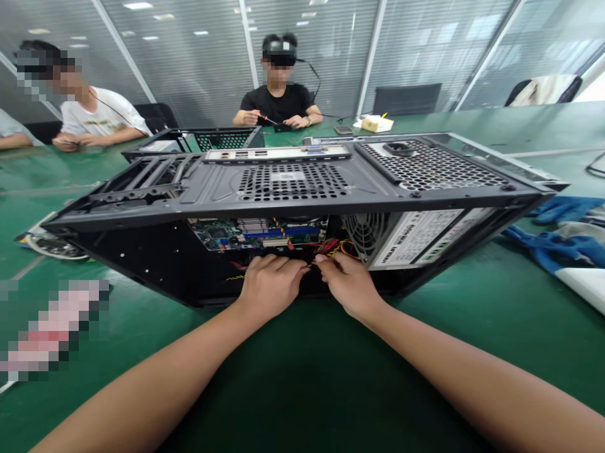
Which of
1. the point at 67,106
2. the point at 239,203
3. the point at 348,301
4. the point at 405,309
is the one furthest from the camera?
the point at 67,106

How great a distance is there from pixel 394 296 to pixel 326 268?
0.434ft

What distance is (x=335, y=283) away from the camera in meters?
0.27

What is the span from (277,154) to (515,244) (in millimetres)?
547

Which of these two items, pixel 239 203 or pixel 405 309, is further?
pixel 405 309

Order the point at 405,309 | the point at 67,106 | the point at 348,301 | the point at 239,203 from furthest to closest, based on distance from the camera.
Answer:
the point at 67,106
the point at 405,309
the point at 348,301
the point at 239,203

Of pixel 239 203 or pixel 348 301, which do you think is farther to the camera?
pixel 348 301

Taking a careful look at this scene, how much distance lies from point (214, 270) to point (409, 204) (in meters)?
0.36

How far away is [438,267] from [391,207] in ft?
0.49

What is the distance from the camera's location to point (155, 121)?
1.58 metres

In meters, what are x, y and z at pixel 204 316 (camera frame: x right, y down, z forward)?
(-0.159, 0.193, 0.299)

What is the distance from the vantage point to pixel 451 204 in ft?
0.49

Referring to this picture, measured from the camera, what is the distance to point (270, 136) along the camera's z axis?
45.45 inches

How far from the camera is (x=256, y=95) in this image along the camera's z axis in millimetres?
1236

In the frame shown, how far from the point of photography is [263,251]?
1.326ft

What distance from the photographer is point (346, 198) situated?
14.5 centimetres

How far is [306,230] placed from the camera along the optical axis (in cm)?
37.1

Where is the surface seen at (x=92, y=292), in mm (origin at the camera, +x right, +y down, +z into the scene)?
(-384, 160, 317)

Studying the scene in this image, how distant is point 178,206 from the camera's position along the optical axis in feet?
0.43

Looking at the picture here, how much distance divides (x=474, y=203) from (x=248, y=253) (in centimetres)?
35.9

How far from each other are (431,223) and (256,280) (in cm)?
22.1

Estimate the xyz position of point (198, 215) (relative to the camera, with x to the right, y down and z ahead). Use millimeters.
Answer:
(-72, -10, 129)
